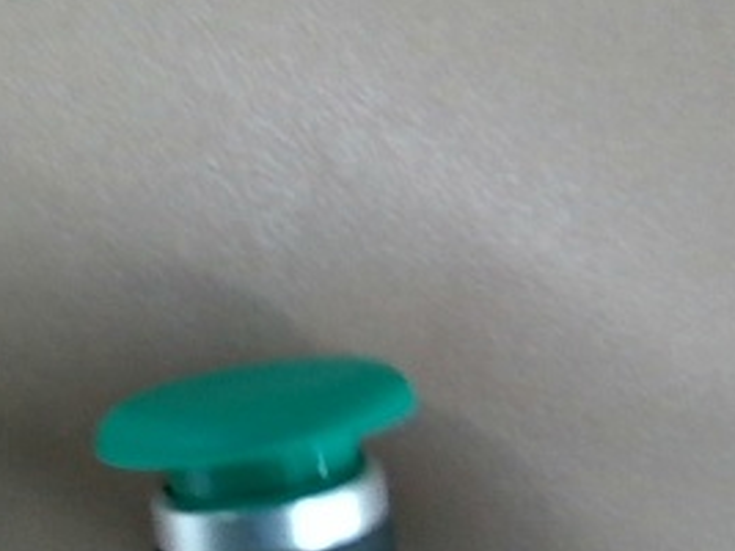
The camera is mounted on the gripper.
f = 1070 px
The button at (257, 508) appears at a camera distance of 12.0 cm.
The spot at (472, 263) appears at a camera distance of 14.9 cm.
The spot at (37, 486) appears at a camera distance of 14.6 cm.
